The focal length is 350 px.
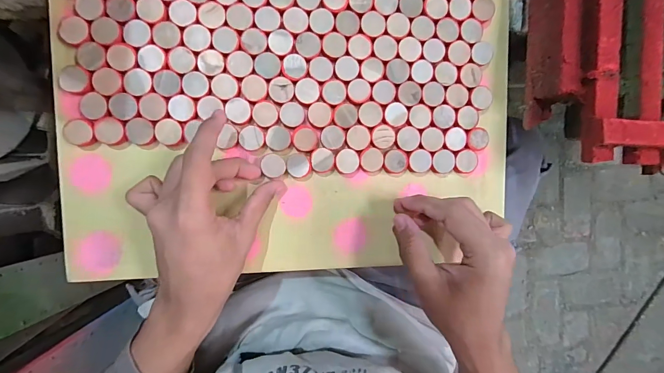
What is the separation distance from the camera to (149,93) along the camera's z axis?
0.938 ft

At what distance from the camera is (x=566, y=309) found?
3.547 ft

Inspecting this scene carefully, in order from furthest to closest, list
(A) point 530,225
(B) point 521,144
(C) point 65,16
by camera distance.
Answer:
(A) point 530,225, (B) point 521,144, (C) point 65,16

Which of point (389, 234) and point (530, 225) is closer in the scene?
point (389, 234)

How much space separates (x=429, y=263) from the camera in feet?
0.905

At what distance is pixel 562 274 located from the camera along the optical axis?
42.30 inches

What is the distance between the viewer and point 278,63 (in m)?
0.298

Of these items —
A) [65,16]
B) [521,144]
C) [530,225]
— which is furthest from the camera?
[530,225]

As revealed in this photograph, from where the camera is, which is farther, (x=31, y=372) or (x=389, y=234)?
(x=31, y=372)

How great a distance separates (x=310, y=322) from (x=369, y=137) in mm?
207

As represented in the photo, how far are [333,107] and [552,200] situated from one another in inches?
39.91

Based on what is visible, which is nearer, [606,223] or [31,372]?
[31,372]

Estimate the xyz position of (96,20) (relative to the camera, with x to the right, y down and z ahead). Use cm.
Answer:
(-18.8, -13.3, 27.7)

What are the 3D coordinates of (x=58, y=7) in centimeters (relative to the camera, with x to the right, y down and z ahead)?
(-21.9, -14.4, 27.9)

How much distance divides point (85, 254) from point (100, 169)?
0.073 metres

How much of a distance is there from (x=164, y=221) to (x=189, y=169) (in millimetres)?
38

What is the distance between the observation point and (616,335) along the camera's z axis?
3.656 ft

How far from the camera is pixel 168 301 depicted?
0.255 metres

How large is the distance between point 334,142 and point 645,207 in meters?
1.280

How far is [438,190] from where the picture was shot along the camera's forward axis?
0.335m

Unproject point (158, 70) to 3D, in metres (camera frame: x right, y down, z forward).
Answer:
(-0.143, -0.095, 0.285)

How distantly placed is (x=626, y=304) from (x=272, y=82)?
1.369 meters

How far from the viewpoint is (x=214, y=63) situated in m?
0.292
